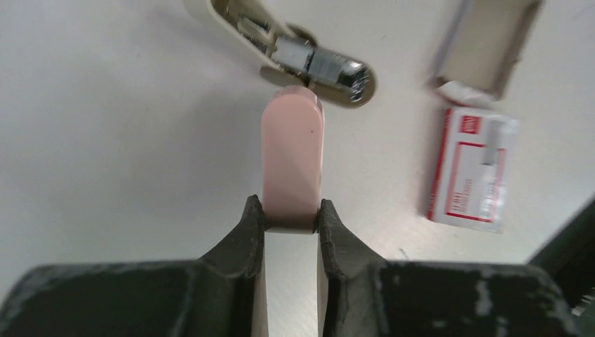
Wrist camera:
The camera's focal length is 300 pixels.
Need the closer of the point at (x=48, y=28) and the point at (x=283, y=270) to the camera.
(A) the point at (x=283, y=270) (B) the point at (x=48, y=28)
(A)
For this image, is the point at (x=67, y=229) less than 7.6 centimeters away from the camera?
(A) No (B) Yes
(A)
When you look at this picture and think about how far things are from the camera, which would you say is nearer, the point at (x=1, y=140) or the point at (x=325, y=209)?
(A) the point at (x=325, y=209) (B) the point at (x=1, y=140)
(A)
